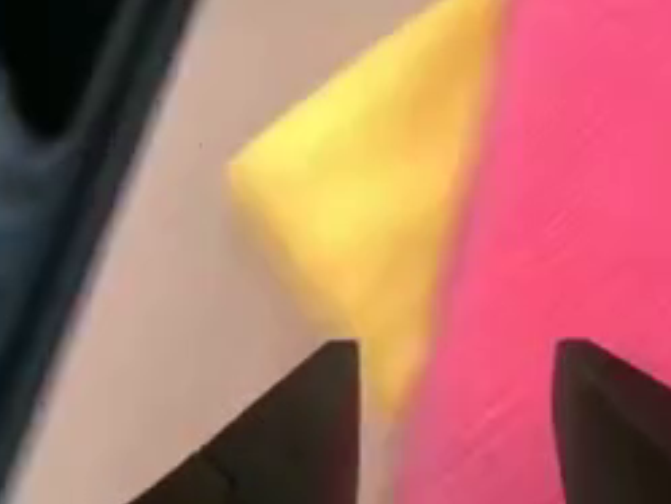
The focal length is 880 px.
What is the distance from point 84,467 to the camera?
18.1 centimetres

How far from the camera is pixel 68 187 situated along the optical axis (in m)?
0.202

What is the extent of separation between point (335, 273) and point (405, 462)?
0.038m

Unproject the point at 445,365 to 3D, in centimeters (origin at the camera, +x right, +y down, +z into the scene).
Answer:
(2.1, 2.1, 16.3)

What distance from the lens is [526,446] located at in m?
0.155

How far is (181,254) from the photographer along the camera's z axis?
0.631 feet

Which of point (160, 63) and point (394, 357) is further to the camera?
point (160, 63)

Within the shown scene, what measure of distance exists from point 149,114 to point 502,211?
0.088 meters

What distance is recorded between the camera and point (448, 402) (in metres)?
0.162

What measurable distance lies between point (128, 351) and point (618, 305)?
0.328 feet

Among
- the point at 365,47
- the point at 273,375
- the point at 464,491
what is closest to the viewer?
the point at 464,491

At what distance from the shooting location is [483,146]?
0.576 feet

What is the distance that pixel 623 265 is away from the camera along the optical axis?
0.159 metres

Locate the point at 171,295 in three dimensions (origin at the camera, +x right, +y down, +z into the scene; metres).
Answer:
(-0.035, 0.009, 0.189)

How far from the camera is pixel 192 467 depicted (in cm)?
7.3

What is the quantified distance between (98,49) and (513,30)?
3.93 inches

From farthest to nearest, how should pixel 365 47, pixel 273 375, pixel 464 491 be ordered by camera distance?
pixel 365 47, pixel 273 375, pixel 464 491

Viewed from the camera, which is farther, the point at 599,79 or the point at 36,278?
the point at 36,278

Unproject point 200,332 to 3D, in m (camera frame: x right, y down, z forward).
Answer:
(-0.028, 0.017, 0.185)

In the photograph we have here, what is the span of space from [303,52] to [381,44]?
0.067ft

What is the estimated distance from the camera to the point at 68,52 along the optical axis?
21.4 cm
